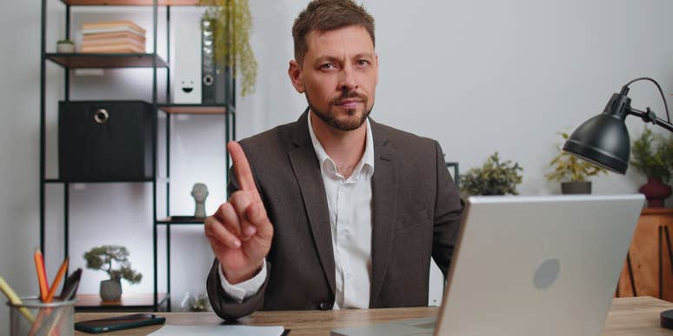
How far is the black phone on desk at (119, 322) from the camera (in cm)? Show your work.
Edges: (75, 329), (164, 317)
Physical size parallel to the image plane ~ 17.2 cm
Size in pixels = sqrt((164 - 75)**2 + (329 - 317)**2) = 90 px
Focal length ~ 560 px
Distance from the camera = focal length * physical size / size in pixels = 560 * 17.2 / 90 = 107.0 cm
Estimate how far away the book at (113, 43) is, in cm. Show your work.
Edges: (82, 41), (144, 42)
Physical size parallel to the image plane ~ 30.2 cm
Size in pixels = sqrt((144 - 82)**2 + (42 - 41)**2) = 62 px
Distance from the camera = focal length * physical size / size in pixels = 560 * 30.2 / 62 = 272.8 cm
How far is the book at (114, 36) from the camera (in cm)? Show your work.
Edges: (82, 36), (145, 37)
Physical size parallel to the image plane ~ 30.8 cm
Size in pixels = sqrt((145 - 82)**2 + (37 - 36)**2) = 63 px
Distance from the camera = focal length * physical size / size in pixels = 560 * 30.8 / 63 = 273.8 cm
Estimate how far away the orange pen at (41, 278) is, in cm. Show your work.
Edges: (37, 248), (45, 300)
Physical size parallel to the image plane ~ 7.3 cm
Size in pixels = sqrt((45 - 37)**2 + (300 - 248)**2) = 53 px
Distance from the camera = focal length * physical size / size in pixels = 560 * 7.3 / 53 = 77.1 cm
